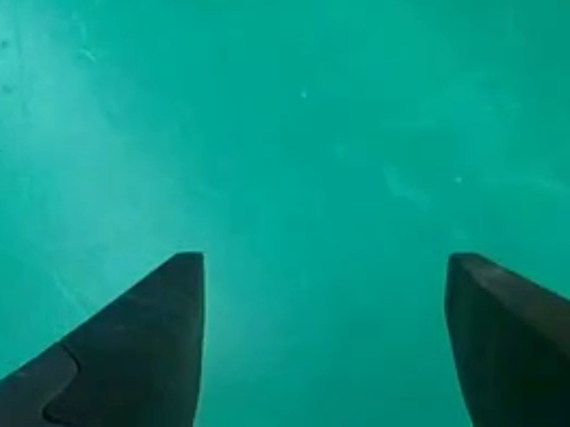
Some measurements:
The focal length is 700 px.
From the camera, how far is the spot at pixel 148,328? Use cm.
8.0

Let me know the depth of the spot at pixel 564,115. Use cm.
22.9

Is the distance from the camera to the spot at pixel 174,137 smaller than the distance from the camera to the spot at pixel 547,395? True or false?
false

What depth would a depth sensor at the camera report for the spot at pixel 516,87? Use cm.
23.3

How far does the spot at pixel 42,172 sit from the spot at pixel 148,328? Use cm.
17.7

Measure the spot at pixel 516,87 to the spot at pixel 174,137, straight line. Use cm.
11.6

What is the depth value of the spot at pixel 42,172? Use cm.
24.1

